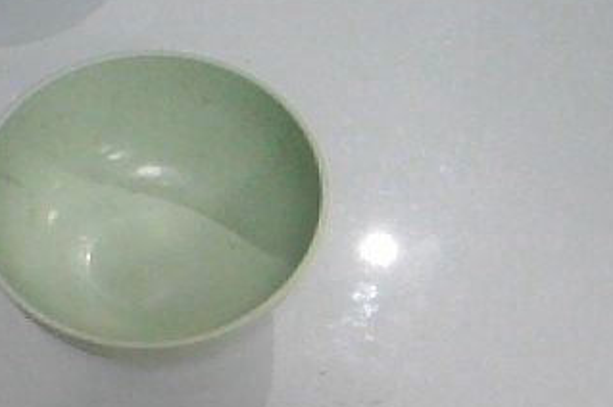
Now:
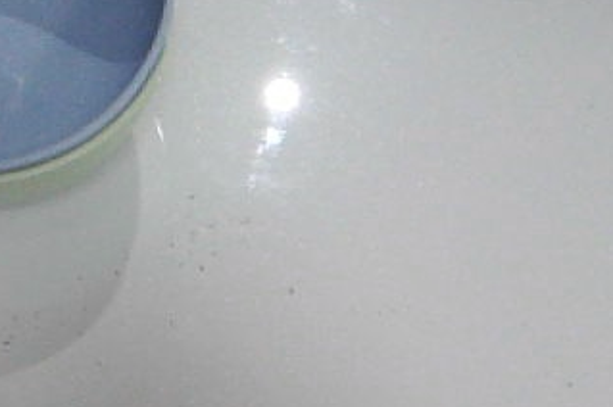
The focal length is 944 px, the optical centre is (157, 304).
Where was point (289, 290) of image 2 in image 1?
out of view
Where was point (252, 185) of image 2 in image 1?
[381, 366]
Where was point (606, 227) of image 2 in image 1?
out of view
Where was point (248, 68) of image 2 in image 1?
[385, 255]
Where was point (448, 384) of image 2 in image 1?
out of view
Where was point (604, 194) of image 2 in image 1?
out of view
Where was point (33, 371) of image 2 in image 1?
out of view
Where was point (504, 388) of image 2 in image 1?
out of view
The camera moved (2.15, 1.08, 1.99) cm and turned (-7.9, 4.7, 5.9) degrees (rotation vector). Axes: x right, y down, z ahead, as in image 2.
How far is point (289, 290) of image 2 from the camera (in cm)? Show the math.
In image 1: out of view, so can't triangulate
Depth ≈ 35.4 cm
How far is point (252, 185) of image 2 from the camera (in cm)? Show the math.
In image 1: (381, 366)
Lens distortion: small
With the camera's turn undone = (381, 366) rotated by (7.9, -4.7, -5.9) degrees = (299, 217)
Disparity in x = 299 − 252 = 47 px
Pixels from centre = 299 − 157 = 142 px
Depth = (focal length × move right − pixels from centre × move ahead) ÷ disparity = (944 × 2.15 − 142 × 1.99) ÷ 47 = (2029.6 − 282.58) ÷ 47 = 1747.02 ÷ 47 = 37.2 cm
